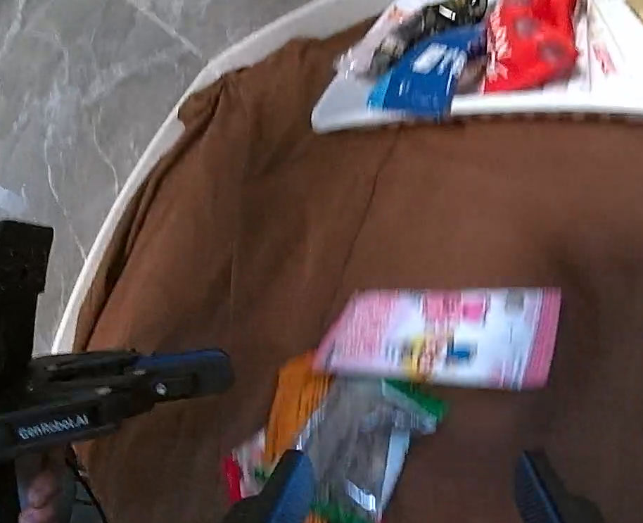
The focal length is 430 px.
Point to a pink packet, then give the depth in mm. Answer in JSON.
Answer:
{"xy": [446, 338], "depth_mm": 183}

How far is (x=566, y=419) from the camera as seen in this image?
14.2 centimetres

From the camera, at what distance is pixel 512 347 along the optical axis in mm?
165

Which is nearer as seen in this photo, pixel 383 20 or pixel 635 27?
pixel 635 27

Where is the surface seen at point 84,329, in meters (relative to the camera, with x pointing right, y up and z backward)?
(-0.340, -0.076, -0.537)

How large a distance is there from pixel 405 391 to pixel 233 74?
0.60 metres

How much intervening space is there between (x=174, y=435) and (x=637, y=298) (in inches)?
13.04

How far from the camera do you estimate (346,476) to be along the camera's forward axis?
0.17 metres

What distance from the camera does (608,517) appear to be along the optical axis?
0.362 ft

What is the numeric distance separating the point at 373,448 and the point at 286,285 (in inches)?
5.82

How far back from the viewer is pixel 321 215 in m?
0.31

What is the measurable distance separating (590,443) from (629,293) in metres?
0.07

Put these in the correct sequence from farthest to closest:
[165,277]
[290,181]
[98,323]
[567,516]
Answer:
[98,323]
[165,277]
[290,181]
[567,516]

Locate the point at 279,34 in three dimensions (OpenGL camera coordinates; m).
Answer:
(-0.070, 0.310, -0.528)

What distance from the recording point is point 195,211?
48.4 cm

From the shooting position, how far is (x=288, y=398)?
0.23m

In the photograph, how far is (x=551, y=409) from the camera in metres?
0.15

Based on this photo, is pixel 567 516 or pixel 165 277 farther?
pixel 165 277
